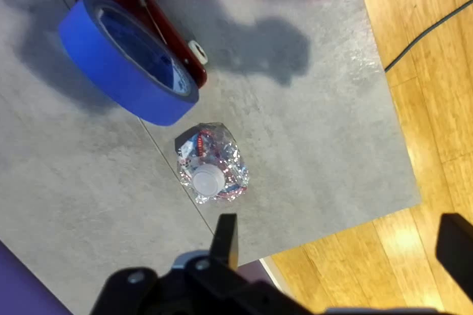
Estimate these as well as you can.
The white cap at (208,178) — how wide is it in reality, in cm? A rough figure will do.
3
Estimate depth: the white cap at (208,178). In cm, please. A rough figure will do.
32
